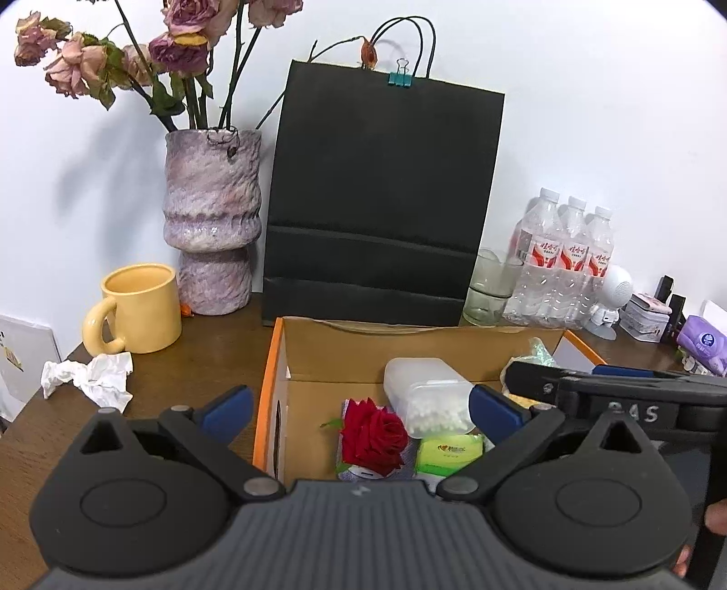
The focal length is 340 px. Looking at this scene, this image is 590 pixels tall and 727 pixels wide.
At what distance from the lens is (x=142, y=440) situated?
7.7 centimetres

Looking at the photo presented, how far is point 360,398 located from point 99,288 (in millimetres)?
552

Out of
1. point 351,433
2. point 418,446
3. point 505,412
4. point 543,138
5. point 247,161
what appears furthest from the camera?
point 543,138

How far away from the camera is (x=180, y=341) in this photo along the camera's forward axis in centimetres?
36.2

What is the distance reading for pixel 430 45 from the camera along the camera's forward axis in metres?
0.38

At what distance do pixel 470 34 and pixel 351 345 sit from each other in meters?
0.47

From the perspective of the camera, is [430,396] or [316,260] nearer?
[430,396]

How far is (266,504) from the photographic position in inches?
2.06

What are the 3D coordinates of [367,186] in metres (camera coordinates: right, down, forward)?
(0.007, -0.133, 0.367)

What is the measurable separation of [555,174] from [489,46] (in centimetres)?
23.4

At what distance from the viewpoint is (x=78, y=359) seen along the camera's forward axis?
280 mm

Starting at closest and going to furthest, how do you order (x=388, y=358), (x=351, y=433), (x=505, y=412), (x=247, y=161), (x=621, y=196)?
(x=505, y=412) < (x=351, y=433) < (x=388, y=358) < (x=247, y=161) < (x=621, y=196)

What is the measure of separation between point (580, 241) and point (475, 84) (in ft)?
0.98

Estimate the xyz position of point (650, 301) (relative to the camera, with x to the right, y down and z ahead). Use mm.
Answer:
(614, -7, 526)

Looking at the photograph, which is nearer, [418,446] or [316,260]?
[418,446]

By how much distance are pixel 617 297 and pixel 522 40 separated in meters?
0.47

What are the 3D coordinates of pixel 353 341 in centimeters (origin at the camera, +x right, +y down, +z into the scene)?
(-0.8, 3.4, 31.9)

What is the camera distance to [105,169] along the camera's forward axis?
42.2 centimetres

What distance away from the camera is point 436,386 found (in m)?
0.26

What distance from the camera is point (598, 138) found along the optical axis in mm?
432

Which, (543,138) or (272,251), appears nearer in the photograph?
(272,251)

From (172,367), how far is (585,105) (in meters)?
0.72

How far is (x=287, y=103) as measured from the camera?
0.32 metres
